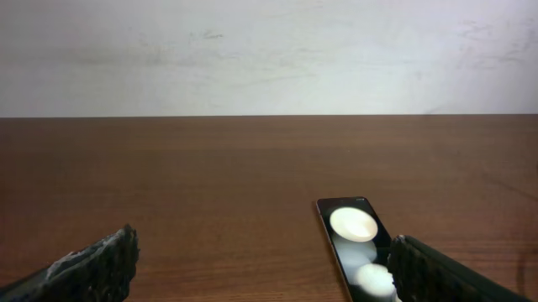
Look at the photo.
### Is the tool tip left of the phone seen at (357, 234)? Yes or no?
yes

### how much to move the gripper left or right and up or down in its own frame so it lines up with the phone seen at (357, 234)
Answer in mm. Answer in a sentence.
Move 102 mm right and 151 mm down.

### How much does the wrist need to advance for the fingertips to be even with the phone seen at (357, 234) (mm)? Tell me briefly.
168 mm or so.

